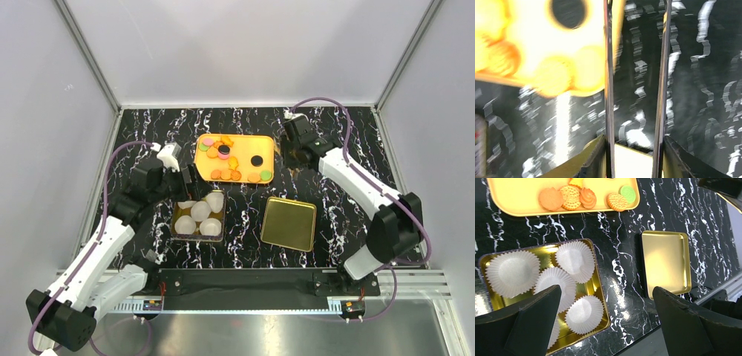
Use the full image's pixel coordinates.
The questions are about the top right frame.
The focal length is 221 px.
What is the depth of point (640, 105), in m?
0.296
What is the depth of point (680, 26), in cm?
27.4
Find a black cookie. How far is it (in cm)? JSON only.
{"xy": [567, 8], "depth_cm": 26.9}
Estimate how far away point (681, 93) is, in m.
0.291
